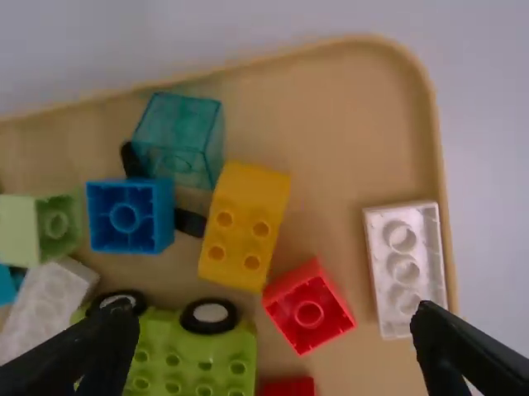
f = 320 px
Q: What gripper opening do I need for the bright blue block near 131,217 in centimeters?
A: 3.7
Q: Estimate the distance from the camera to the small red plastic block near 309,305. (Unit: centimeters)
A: 14.8
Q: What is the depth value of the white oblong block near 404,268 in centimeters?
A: 15.2
